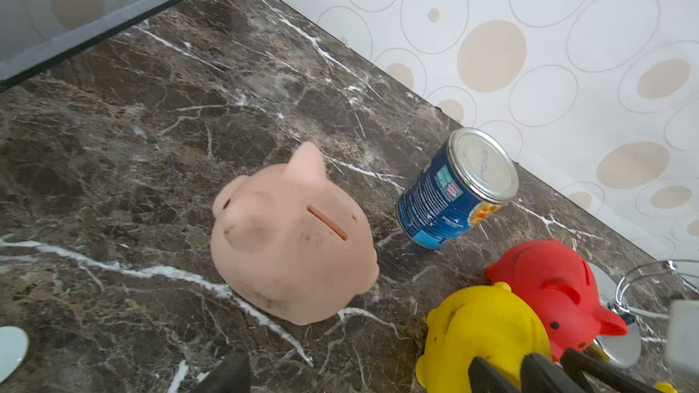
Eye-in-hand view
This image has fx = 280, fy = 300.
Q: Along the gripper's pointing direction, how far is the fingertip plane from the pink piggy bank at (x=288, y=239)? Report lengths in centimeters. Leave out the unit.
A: 8.2
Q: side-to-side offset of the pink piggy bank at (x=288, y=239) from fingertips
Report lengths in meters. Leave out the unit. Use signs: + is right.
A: -0.057
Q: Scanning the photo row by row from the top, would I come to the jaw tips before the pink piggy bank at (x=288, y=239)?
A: no
